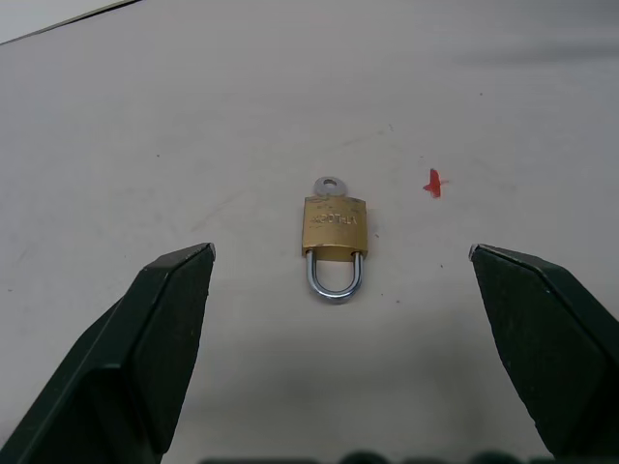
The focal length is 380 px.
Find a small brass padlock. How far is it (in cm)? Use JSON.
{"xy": [334, 217], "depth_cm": 13.6}
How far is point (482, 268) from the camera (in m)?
0.10
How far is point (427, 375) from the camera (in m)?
0.11
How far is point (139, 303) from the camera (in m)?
0.07
